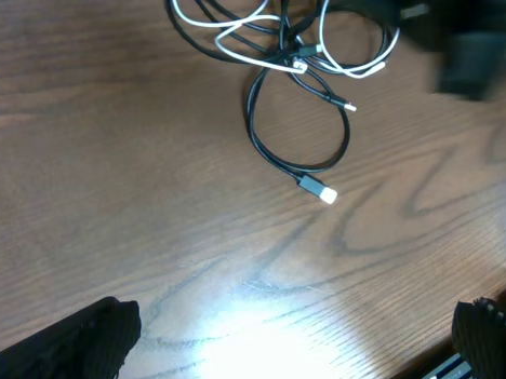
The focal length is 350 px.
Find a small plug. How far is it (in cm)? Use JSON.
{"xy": [314, 187], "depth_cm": 36.9}
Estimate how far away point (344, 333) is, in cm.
37.1
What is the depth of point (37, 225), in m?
0.297
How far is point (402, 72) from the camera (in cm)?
42.0
